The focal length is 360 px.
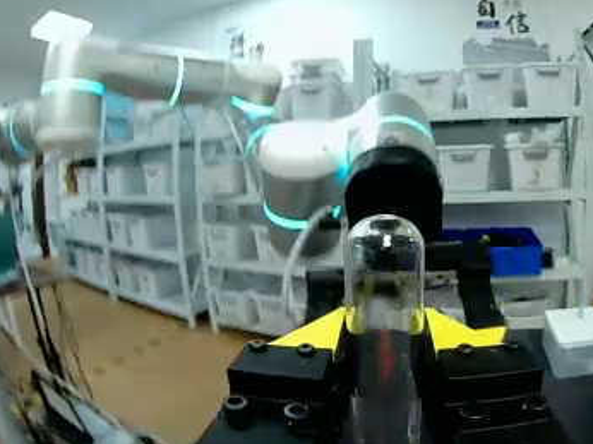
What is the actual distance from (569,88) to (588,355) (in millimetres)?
1589

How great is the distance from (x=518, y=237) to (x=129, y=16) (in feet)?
12.75

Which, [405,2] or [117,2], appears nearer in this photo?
[405,2]

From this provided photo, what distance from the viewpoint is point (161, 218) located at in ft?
9.77

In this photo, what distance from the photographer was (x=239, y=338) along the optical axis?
242.0cm

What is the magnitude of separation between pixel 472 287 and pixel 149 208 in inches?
132.27

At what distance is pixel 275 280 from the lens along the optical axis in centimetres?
254.6

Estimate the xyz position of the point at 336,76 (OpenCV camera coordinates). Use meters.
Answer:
(0.217, -0.869, 2.040)

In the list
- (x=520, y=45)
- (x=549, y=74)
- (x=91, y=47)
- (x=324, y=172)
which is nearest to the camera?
(x=324, y=172)

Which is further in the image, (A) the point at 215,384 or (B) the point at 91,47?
(A) the point at 215,384

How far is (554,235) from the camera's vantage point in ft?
6.08

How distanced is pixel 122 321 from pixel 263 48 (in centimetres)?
249.2

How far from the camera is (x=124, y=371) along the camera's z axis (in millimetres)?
1929

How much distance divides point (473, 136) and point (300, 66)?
1132 mm

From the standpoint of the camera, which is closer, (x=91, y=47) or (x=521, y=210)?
(x=91, y=47)

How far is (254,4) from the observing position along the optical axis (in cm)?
270.4

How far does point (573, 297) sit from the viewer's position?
5.335 ft

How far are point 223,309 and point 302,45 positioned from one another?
6.552 ft

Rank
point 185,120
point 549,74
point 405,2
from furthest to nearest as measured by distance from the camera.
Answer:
point 185,120
point 405,2
point 549,74

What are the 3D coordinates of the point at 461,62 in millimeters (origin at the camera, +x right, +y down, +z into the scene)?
(1035, -1032, 1994)

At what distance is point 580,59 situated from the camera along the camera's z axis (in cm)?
126.4

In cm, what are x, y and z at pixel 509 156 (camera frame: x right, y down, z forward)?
(101.1, -30.3, 149.4)

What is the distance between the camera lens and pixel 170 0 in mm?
2748
